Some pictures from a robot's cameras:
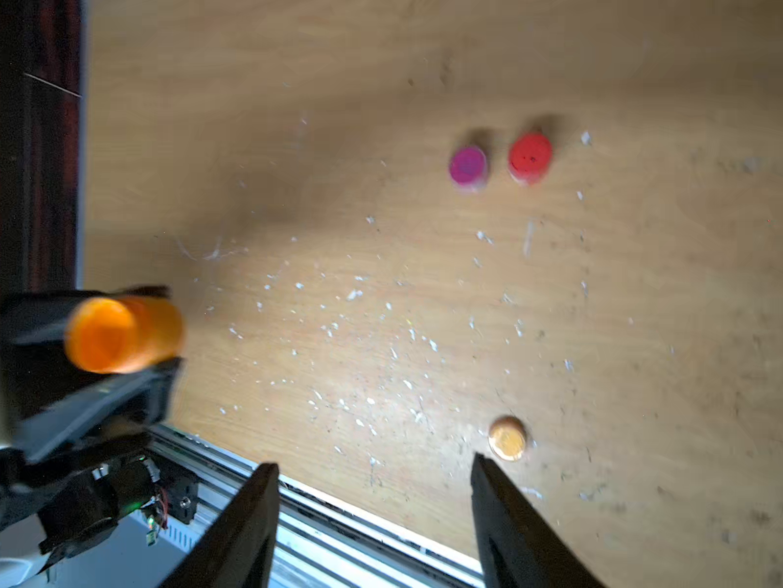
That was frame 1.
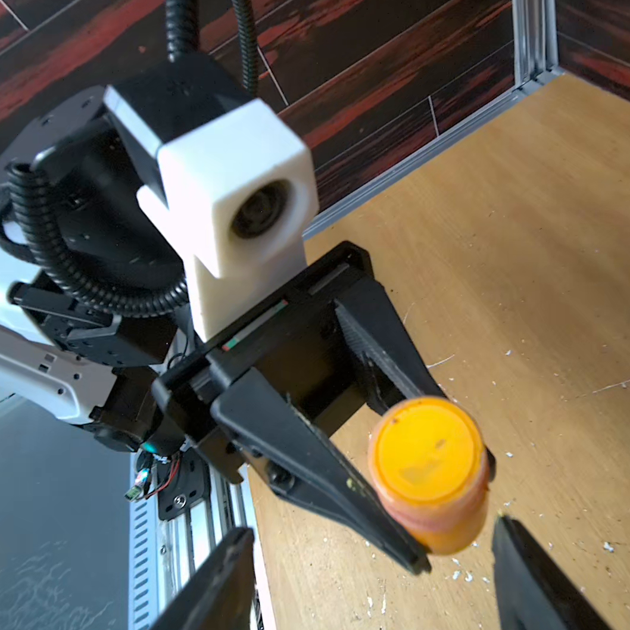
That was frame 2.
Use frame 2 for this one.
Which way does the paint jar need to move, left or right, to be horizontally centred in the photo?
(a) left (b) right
a
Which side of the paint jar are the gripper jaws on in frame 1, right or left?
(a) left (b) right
b
